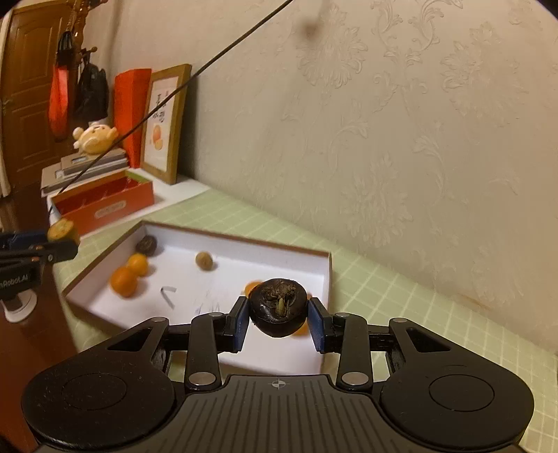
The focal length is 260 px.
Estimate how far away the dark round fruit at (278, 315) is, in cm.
14.1
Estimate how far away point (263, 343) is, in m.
0.284
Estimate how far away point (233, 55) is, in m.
0.490
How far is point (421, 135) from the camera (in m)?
0.329
